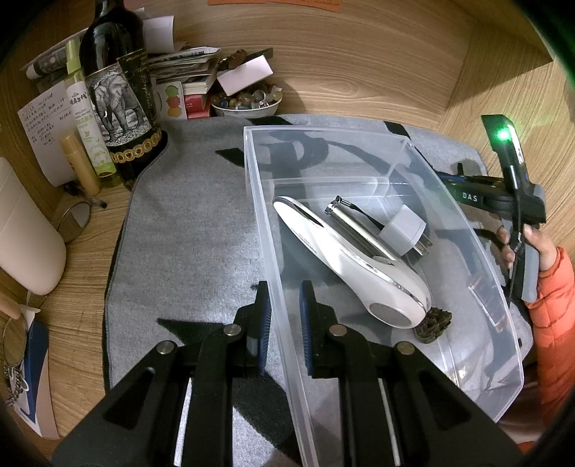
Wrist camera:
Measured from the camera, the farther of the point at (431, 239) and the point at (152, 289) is the point at (431, 239).
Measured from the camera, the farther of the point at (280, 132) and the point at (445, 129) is the point at (445, 129).
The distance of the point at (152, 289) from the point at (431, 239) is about 25.3 cm.
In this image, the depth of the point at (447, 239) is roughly 16.0 cm.
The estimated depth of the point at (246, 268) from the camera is 17.3 cm.
